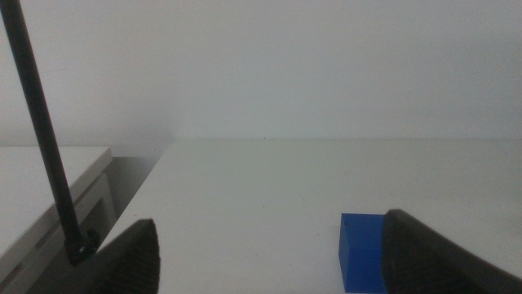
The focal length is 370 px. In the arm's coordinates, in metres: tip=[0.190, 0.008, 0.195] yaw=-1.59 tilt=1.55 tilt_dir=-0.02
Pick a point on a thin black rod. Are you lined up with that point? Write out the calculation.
Thin black rod: at (45, 140)
Going straight down, the gripper lands: below the image
Offset right in the image ≈ -0.258 m
Offset up in the image ≈ 0.313 m
Image right, in the arm's axes = (cos(yaw), sin(yaw)) = (cos(-1.59), sin(-1.59)) = (-0.019, -1.000)
Image up, in the arm's axes = (-sin(yaw), cos(yaw)) = (1.000, -0.019)
Move = offset right × image right + offset up × image up = -0.258 × (-0.019, -1.000) + 0.313 × (1.000, -0.019) = (0.318, 0.252) m
Target = tip + move = (0.190, 0.008) + (0.318, 0.252) = (0.508, 0.260) m
Length of the move = √(0.318² + 0.252²) = 0.406 m
Lined up (within 0.02 m)? 0.406 ≥ 0.02, so no
